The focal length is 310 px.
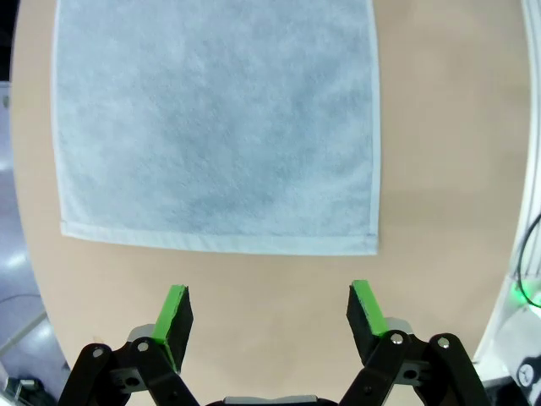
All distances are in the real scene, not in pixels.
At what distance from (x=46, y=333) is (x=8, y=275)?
1.660 feet

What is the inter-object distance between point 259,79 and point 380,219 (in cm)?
15.9

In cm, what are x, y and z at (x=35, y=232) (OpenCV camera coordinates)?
(-30.9, 3.1, 32.2)

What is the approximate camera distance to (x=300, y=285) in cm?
28.6

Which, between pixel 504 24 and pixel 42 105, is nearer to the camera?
pixel 504 24

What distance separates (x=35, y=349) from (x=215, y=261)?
2576mm

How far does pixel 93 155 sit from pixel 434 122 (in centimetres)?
32.7

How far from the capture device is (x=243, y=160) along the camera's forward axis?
10.28 inches

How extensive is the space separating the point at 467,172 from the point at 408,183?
0.199 ft

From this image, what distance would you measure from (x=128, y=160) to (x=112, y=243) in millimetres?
96

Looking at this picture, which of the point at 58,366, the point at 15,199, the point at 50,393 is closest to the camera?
the point at 15,199

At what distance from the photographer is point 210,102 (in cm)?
25.1

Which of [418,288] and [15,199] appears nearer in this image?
[418,288]

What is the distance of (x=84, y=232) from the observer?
306mm

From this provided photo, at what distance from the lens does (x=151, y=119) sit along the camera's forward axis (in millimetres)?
262

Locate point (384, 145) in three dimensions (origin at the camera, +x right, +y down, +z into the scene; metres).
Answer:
(0.096, -0.053, 0.242)

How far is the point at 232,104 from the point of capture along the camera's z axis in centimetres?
24.9

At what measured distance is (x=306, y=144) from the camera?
0.822ft

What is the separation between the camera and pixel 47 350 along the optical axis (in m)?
1.709

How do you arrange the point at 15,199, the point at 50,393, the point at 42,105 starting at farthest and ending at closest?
the point at 50,393
the point at 15,199
the point at 42,105

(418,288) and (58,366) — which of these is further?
(58,366)

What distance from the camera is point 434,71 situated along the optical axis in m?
0.218

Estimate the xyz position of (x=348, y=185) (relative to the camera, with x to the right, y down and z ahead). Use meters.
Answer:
(0.067, -0.020, 0.255)
